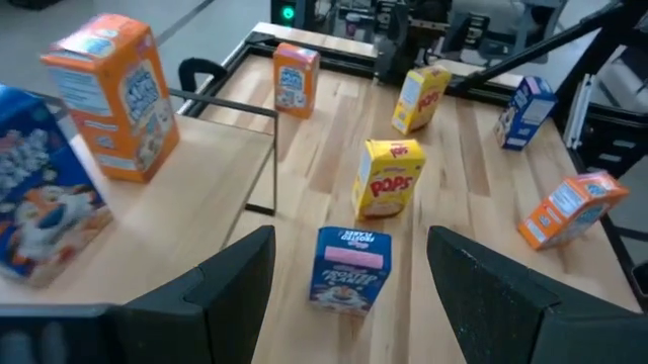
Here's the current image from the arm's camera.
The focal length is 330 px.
### Gripper should avoid the blue box @ (351,267). Up or down in the image?
Up.

### If the gripper moves 440 mm straight forward, do its fingertips undershoot the position level with the yellow cereal box @ (392,161)?
No.

### On which side of the gripper does the yellow cereal box @ (392,161) appear in the picture, right or left?
Right.

### Which way does the blue box @ (351,267) have to go in the picture to reach the yellow cereal box @ (392,161)? Up or down?
Up.

